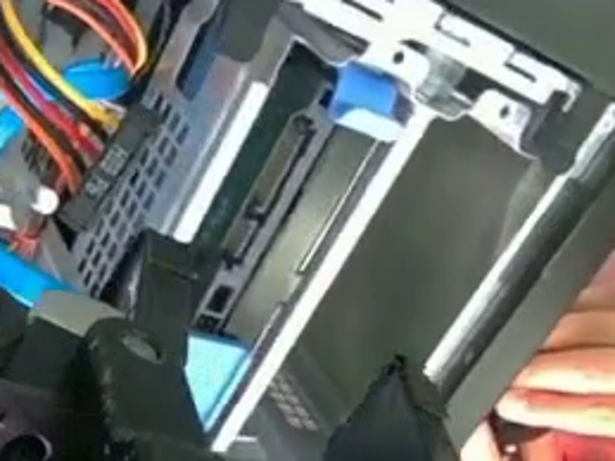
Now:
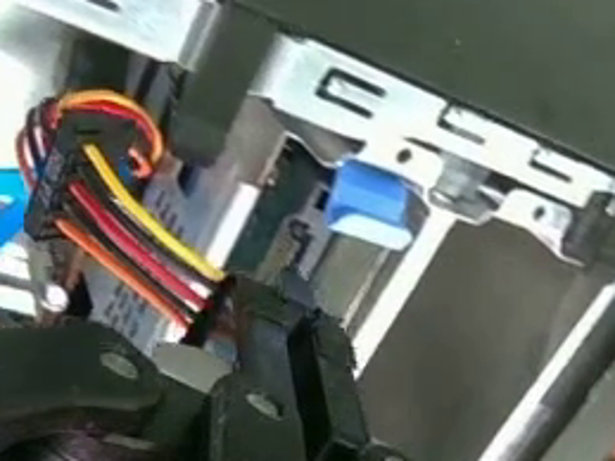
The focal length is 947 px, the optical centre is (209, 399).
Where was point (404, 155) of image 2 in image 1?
[398, 57]
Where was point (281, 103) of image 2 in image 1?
[310, 6]
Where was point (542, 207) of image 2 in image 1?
[507, 107]
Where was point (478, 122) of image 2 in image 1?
[467, 27]
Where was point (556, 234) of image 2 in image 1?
[516, 130]
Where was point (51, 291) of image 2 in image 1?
[41, 194]
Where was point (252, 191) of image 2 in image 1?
[263, 89]
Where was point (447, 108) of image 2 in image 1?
[443, 13]
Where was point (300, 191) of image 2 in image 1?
[306, 89]
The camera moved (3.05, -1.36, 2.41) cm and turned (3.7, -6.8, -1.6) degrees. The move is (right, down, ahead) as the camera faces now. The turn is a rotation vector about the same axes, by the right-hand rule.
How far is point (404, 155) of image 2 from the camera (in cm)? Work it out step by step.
Match in image 1: (398, 57)
Lens distortion: small
Without the rotation = (398, 57) rotated by (-3.7, 6.8, 1.6) degrees = (522, 122)
Disparity in x = 522 - 404 = 118 px
Pixels from centre = 522 - 209 = 313 px
Depth = (focal length * move right - pixels from centre * move ahead) / disparity = (947 * 3.05 - 313 * 2.41) / 118 = (2888.35 - 754.33) / 118 = 2134.02 / 118 = 18.1 cm
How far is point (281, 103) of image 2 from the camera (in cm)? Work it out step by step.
Match in image 1: (310, 6)
Lens distortion: small
Without the rotation = (310, 6) rotated by (-3.7, 6.8, 1.6) degrees = (432, 73)
Disparity in x = 432 - 281 = 151 px
Pixels from centre = 432 - 209 = 223 px
Depth = (focal length * move right - pixels from centre * move ahead) / disparity = (947 * 3.05 - 223 * 2.41) / 151 = (2888.35 - 537.43) / 151 = 2350.92 / 151 = 15.6 cm
